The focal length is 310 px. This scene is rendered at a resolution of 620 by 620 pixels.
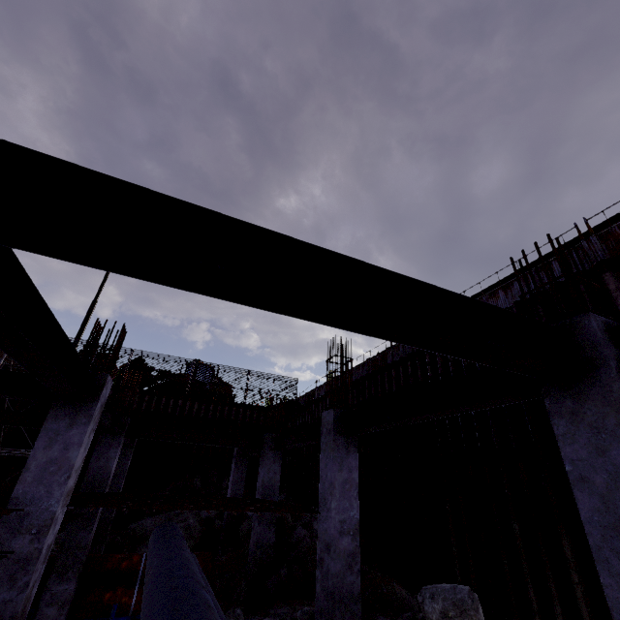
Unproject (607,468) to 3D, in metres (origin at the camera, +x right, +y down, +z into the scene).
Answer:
(2.33, 1.24, 2.43)

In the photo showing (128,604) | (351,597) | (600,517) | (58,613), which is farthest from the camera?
(128,604)

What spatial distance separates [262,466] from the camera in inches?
416

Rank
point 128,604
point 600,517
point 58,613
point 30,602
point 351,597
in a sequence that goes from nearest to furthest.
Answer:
point 600,517 < point 30,602 < point 351,597 < point 58,613 < point 128,604

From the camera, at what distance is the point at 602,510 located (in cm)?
240

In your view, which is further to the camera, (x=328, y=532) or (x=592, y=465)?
(x=328, y=532)

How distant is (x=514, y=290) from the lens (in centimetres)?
1132

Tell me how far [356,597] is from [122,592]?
707cm

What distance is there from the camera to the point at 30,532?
13.9ft

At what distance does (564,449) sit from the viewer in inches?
107

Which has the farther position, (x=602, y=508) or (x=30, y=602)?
(x=30, y=602)

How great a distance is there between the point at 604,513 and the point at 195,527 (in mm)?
16390

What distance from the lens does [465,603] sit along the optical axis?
15.2 feet

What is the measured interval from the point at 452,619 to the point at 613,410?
14.5 feet

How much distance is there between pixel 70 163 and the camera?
1557mm

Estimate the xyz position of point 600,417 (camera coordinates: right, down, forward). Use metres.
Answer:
(2.39, 0.88, 2.55)

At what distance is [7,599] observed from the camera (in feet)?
12.9

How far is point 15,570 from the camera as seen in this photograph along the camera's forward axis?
4047 mm

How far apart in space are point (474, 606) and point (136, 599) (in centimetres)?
877

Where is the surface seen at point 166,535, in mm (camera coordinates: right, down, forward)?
(-2688, 4209, 5793)

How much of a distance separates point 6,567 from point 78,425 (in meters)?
1.77

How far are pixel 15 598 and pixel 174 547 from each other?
73.1 inches

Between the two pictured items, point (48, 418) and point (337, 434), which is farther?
point (337, 434)
